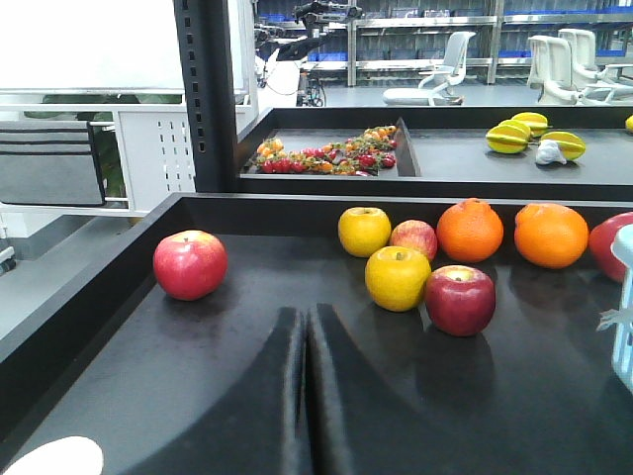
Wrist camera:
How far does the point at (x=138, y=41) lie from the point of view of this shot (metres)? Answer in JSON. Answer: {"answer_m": 1.669}
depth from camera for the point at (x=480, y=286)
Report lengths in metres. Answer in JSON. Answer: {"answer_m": 0.557}
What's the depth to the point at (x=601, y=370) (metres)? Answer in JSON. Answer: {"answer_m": 0.517}
